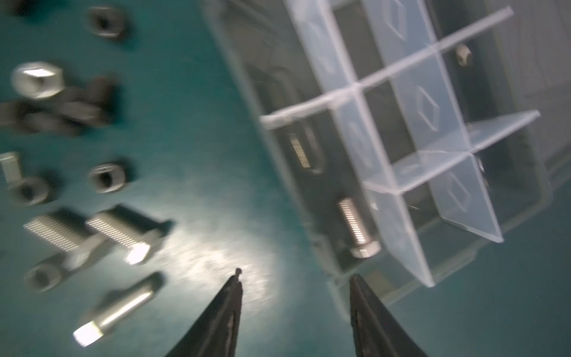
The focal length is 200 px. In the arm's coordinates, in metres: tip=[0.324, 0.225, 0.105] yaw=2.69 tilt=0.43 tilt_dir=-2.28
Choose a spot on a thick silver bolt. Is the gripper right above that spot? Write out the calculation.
Thick silver bolt: pixel (367, 247)
Going straight down, the gripper lands at: (279, 225)
Offset right in the picture ≈ 0.078 m
Offset up in the picture ≈ -0.017 m
Picture right, in the arm's axes = (cos(yaw), sin(yaw)) = (cos(2.69), sin(2.69)) = (-0.900, 0.436)
Picture up, in the arm's axes = (-sin(yaw), cos(yaw)) = (-0.436, -0.900)
Move = offset right × picture right + offset up × picture up = 0.078 × (-0.900, 0.436) + (-0.017) × (-0.436, -0.900) = (-0.063, 0.049) m
Goal = tip + move = (0.324, 0.225) + (-0.063, 0.049) = (0.261, 0.274) m
Length of the move = √((-0.063)² + 0.049²) = 0.080 m
Lined up (within 0.02 m)? 0.080 ≥ 0.02, so no
